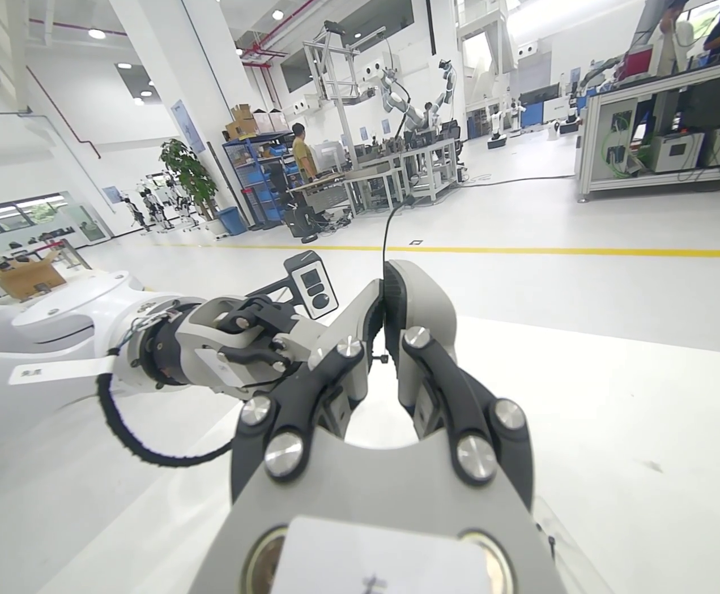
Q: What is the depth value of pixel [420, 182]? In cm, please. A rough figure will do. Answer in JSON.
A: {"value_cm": 369}
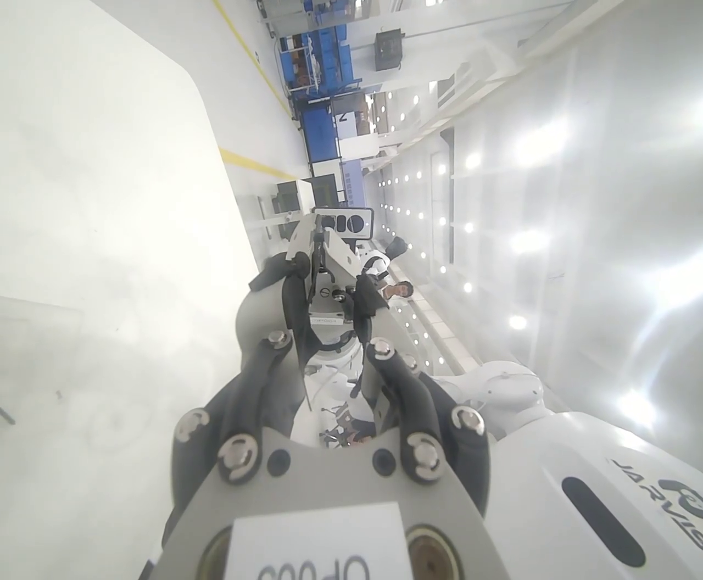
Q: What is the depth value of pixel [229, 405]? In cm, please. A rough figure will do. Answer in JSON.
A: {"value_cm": 7}
